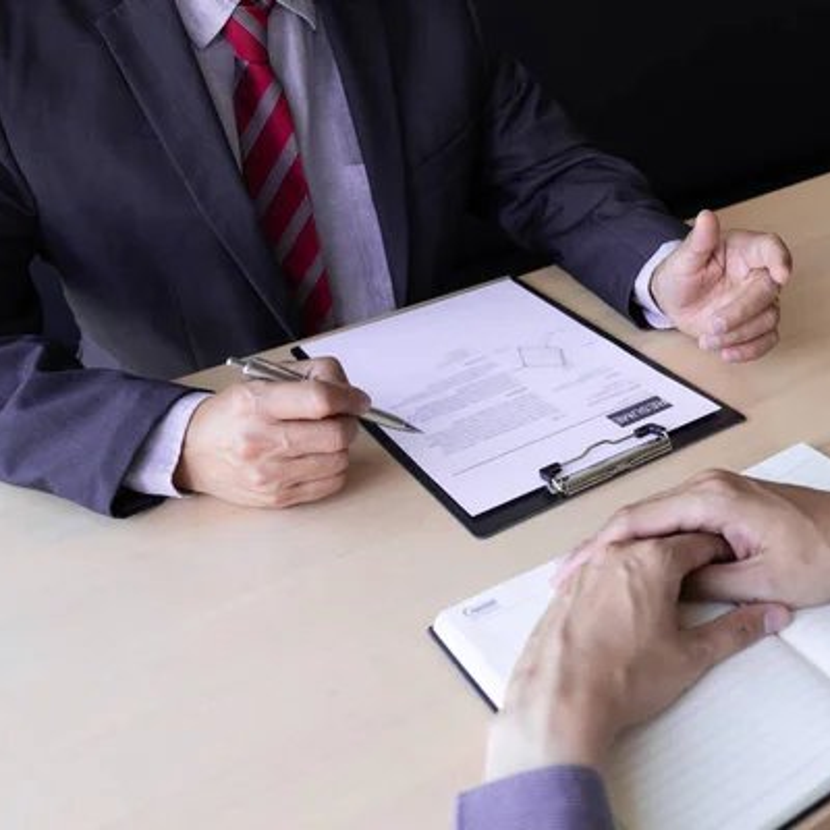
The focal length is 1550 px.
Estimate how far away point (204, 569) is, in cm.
93.7
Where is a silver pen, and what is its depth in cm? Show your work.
Position in the image: (289, 376)
Endpoints: (229, 357), (422, 432)
Span in pixels = √((422 − 229)² + (432 − 357)²) = 207 px
True span ≈ 13.1 cm
Distance from the camera = focal length × true span ÷ span in pixels = 1550 × 13.1 ÷ 207 = 98.1 cm
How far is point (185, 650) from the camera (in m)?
0.879
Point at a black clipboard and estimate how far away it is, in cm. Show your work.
Position in the image: (552, 474)
Endpoints: (420, 482), (743, 416)
Span in pixels = √((743 − 420)² + (482 − 416)²) = 330 px
True span ≈ 20.8 cm
Distance from the camera = focal length × true span ÷ span in pixels = 1550 × 20.8 ÷ 330 = 97.7 cm
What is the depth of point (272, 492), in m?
0.969
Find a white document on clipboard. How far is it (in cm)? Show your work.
Position in the image: (505, 389)
Endpoints: (306, 351), (716, 409)
Span in pixels = √((716 − 306)² + (409 − 351)²) = 414 px
True span ≈ 28.9 cm
Distance from the camera = focal length × true span ÷ span in pixels = 1550 × 28.9 ÷ 414 = 108.2 cm
